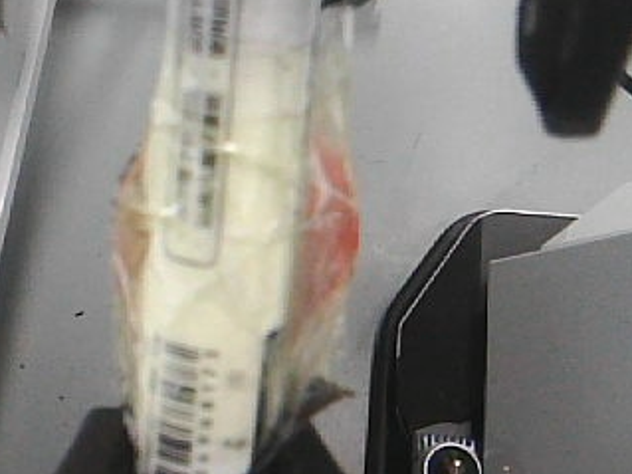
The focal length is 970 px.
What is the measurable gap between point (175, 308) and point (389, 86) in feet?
3.519

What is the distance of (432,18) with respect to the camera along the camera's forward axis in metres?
1.166

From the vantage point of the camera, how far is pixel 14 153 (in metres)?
0.680

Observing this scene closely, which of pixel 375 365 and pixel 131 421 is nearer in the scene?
pixel 131 421

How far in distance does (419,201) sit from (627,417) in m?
0.494

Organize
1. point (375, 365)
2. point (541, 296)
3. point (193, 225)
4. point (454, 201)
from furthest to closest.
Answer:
point (454, 201) > point (375, 365) > point (541, 296) > point (193, 225)

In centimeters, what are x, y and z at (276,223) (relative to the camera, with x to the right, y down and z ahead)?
(-0.4, -0.1, 8.7)

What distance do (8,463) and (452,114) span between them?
621mm

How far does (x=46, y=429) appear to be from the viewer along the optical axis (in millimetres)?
1021

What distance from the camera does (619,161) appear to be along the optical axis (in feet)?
3.679

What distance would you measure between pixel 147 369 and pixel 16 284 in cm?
102.2

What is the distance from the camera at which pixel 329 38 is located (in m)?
0.090

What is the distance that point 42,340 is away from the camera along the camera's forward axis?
1.048 meters

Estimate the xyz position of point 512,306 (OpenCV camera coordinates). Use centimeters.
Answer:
(16.2, 5.7, 84.6)

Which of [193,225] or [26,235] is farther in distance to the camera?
[26,235]

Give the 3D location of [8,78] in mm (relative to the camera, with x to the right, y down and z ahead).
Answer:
(-216, -112, 666)

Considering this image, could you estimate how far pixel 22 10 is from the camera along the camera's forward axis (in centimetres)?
67.9

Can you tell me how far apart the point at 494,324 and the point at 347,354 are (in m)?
0.225

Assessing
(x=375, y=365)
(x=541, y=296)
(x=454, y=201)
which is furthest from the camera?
(x=454, y=201)

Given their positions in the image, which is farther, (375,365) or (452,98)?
(452,98)

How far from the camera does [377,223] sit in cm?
109.8

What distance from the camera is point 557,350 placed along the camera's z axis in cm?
75.0
